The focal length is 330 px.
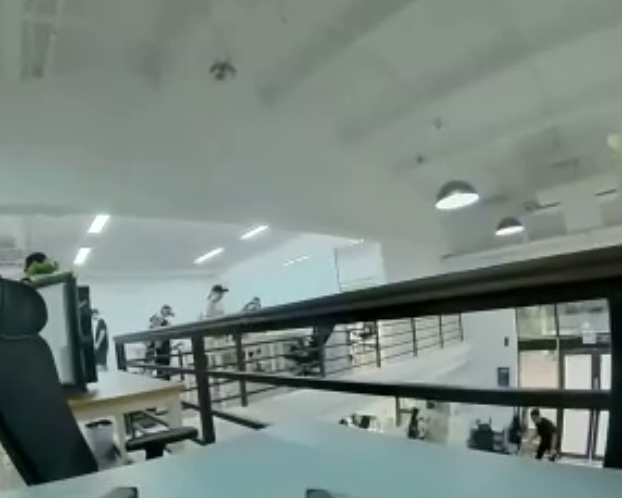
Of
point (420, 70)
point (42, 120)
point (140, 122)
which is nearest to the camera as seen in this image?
point (42, 120)

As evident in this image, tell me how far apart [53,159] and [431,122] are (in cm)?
458.3

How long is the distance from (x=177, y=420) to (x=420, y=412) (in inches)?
294.44

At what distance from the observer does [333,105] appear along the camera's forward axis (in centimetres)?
430.6

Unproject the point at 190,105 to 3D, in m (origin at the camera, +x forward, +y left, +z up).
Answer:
(3.415, 1.208, 1.601)

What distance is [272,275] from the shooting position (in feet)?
19.629

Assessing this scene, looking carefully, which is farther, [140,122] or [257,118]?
[257,118]

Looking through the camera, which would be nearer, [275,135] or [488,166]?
[275,135]

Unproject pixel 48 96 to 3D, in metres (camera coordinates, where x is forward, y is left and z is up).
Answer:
(2.384, 2.211, 1.548)

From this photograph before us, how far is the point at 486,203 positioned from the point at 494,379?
3.455 m

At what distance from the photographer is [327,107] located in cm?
432.6

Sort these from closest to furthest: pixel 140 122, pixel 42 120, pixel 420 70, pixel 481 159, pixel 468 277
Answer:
pixel 468 277
pixel 42 120
pixel 140 122
pixel 420 70
pixel 481 159

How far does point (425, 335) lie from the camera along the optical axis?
6.414 m

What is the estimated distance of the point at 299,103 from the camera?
13.688ft

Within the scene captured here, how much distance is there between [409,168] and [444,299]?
17.994 feet

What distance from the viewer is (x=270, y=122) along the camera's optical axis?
4.188 metres

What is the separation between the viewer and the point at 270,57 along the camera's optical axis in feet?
11.225

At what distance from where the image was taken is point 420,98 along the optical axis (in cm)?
430.4

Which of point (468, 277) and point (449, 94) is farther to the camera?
point (449, 94)

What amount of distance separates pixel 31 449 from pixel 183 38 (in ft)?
11.253

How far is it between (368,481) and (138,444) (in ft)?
2.567

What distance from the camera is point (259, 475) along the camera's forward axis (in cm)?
38.5

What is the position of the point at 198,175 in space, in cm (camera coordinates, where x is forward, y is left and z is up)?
(339.4, 113.2, 81.3)
